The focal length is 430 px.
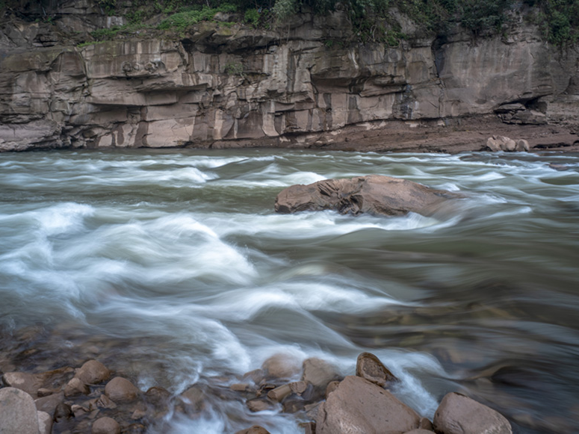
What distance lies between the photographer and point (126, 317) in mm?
3474

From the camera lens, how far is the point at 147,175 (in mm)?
11010

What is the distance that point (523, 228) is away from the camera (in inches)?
226

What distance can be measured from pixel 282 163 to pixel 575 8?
15.7m

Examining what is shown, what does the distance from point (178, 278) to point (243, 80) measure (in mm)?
15145

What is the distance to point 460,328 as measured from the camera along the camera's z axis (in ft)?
10.1

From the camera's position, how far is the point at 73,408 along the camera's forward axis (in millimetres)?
2170

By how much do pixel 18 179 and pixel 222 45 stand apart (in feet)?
33.8

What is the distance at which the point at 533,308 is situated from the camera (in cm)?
335

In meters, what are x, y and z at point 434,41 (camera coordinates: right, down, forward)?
(6.46, -7.84, 19.38)

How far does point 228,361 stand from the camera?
9.27 ft

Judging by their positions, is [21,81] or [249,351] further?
[21,81]

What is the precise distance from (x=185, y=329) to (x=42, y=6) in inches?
781

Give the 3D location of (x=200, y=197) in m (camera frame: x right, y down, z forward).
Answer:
(-1.75, -0.38, 8.43)

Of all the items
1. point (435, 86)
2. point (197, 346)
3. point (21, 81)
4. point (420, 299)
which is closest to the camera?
point (197, 346)

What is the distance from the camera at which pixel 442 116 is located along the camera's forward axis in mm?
19338

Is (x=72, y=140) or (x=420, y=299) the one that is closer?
(x=420, y=299)

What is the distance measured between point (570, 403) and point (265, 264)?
313 centimetres

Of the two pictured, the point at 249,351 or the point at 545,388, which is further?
the point at 249,351

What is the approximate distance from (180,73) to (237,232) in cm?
1321

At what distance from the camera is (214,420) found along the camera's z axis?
7.36ft

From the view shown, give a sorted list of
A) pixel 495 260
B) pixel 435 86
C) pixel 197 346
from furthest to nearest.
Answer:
pixel 435 86
pixel 495 260
pixel 197 346

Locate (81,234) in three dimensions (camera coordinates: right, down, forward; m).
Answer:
(-2.79, 0.23, 5.73)
